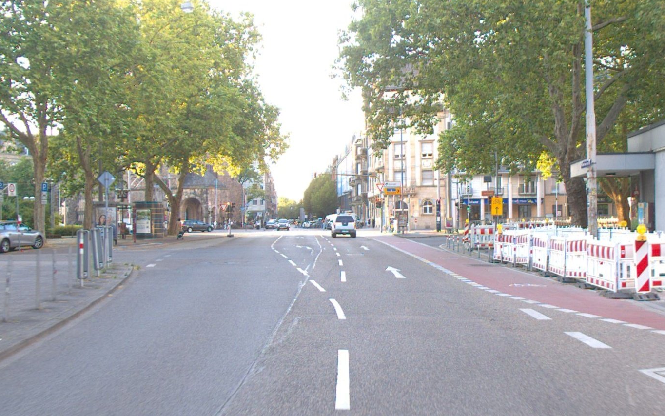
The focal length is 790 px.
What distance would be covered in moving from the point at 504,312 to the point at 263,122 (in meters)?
51.4

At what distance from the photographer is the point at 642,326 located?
38.6ft

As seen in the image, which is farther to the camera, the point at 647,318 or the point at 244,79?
the point at 244,79

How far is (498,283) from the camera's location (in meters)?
19.3

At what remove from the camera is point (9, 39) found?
3744cm

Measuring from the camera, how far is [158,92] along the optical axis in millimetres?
46894

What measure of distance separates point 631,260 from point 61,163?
175 ft

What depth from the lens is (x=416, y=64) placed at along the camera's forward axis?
3730 cm

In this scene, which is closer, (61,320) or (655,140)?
(61,320)

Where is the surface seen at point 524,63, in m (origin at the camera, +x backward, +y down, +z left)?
(-25.13, -4.44, -6.18)

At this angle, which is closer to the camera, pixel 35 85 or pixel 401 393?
pixel 401 393

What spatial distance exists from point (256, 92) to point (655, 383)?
59.0 metres

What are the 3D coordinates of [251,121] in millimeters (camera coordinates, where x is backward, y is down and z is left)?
(-63545, -6623, 6461)

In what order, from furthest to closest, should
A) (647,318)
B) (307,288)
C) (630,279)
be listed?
(307,288) > (630,279) > (647,318)

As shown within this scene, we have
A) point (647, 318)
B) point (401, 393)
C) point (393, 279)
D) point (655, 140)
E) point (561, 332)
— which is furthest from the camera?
point (655, 140)

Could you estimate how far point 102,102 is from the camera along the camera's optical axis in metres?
42.1

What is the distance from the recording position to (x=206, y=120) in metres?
61.6

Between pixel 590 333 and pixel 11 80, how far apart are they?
31.3 metres

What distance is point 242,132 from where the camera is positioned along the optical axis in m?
63.3

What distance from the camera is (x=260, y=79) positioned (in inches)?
3041

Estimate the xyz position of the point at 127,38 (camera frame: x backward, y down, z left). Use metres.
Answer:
(-42.26, -8.53, 10.85)

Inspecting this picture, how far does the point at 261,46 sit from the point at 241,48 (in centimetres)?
234

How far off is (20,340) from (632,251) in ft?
38.9
